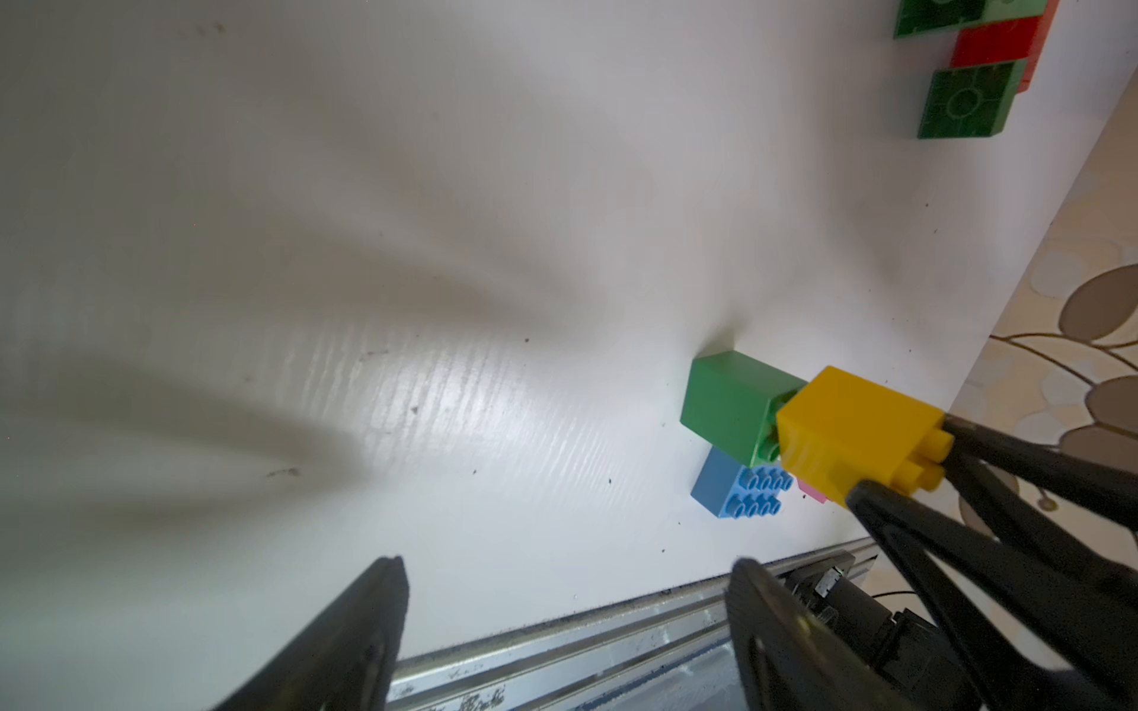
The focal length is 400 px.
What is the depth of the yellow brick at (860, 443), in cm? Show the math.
True size ≈ 4.4 cm
Edge pixels: (837, 501), (883, 387)
Size in pixels = √((883 - 837)² + (501 - 387)²) = 123 px
Distance = focal length · true size / size in pixels = 400 · 4.4 / 123 = 14.3 cm
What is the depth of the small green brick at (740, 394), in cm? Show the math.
True size ≈ 4.1 cm
Edge pixels: (720, 448), (754, 359)
Size in pixels = √((754 - 720)² + (448 - 359)²) = 95 px
Distance = focal length · true size / size in pixels = 400 · 4.1 / 95 = 17.3 cm
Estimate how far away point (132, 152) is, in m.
0.068
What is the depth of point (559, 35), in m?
0.099
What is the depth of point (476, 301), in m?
0.111
